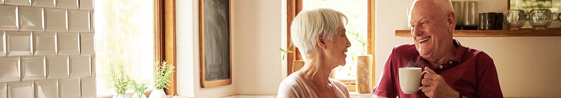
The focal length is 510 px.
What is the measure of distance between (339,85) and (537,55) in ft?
5.15

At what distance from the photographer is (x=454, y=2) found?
3.01 metres

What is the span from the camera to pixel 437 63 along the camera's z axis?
212cm

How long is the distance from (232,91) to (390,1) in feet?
3.97

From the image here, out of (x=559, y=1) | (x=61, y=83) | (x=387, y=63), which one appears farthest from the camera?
(x=559, y=1)

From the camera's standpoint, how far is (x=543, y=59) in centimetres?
301

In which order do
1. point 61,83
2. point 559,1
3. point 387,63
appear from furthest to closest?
point 559,1
point 387,63
point 61,83

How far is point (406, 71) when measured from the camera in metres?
1.76

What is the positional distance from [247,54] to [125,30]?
0.94 metres

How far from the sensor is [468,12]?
9.72ft

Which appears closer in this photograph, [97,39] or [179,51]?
[97,39]

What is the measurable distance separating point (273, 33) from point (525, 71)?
1585 mm

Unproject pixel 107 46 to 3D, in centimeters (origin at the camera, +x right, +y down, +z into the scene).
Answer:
(-90, -1, 268)

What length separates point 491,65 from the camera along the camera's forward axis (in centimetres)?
204

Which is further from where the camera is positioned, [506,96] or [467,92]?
[506,96]

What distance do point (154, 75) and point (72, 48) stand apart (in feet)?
3.67

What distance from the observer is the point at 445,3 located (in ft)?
6.81

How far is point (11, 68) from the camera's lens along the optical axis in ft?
5.54

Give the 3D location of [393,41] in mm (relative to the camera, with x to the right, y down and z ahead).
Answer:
(716, -49, 3217)

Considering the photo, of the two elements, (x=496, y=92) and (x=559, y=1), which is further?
(x=559, y=1)

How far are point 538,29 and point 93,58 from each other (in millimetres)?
2322

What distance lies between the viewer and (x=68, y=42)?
187 centimetres

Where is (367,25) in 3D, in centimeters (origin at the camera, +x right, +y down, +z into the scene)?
(59, -16, 346)
